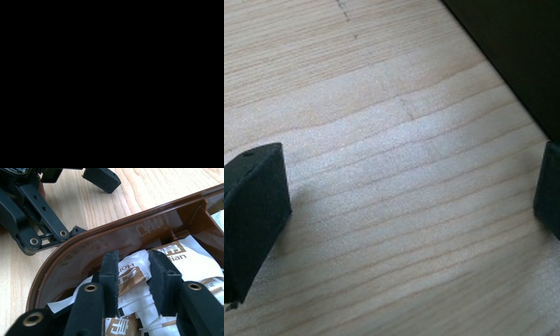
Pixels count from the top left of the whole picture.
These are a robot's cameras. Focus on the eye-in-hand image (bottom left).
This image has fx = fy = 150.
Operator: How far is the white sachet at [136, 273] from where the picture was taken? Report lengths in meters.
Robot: 0.093 m
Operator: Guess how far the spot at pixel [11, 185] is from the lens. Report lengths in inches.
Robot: 4.5 in
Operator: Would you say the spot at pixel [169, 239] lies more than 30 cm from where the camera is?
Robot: no
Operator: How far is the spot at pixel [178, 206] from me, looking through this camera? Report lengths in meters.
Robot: 0.101 m
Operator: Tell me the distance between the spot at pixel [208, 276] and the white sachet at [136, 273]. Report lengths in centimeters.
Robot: 4.8 cm
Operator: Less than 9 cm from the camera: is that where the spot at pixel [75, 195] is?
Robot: no
